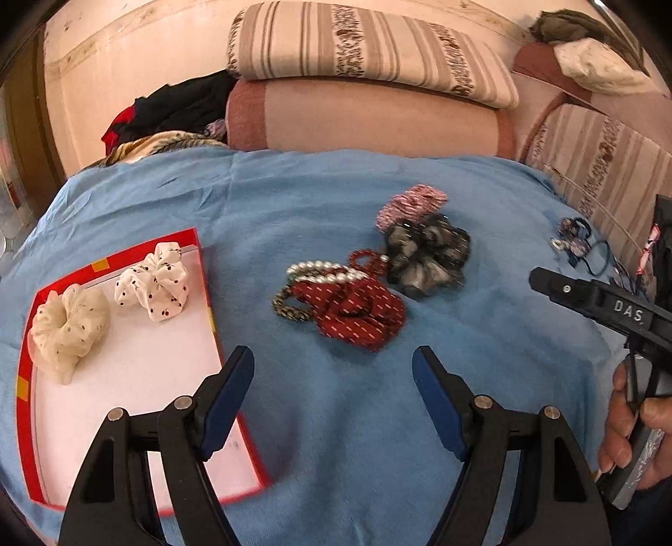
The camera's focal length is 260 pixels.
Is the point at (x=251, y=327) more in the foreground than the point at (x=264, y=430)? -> Nope.
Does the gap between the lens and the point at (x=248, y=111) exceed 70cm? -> Nope.
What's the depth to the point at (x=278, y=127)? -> 49.7cm.
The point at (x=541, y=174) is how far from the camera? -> 50.9cm.
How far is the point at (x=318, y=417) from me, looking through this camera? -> 16.3cm.
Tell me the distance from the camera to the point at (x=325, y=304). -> 20.5cm.
